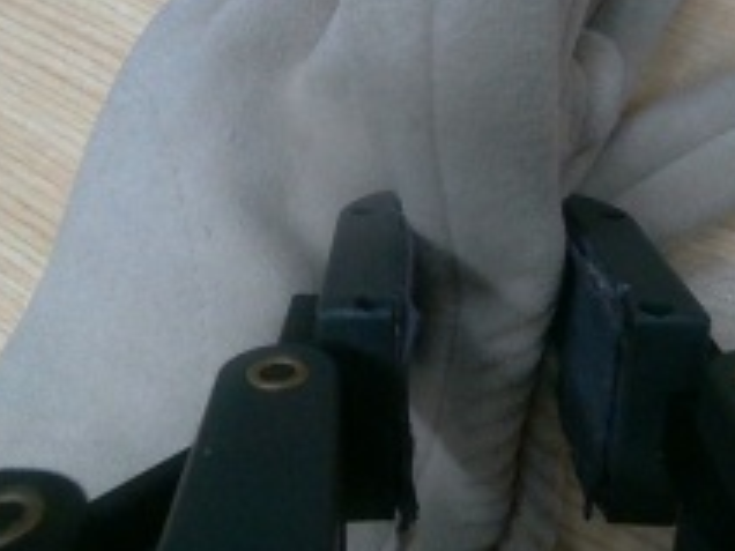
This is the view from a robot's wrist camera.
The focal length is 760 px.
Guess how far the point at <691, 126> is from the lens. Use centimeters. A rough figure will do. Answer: The camera is 10 centimeters from the point at <691, 126>.
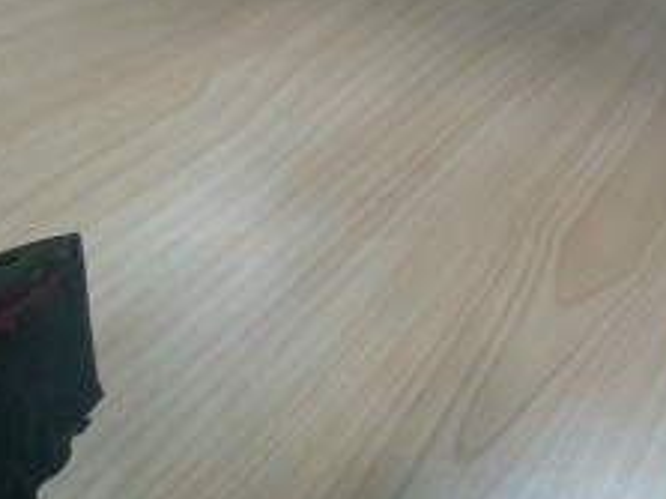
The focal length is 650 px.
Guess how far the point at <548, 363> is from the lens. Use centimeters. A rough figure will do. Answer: The camera is 17 centimeters from the point at <548, 363>.
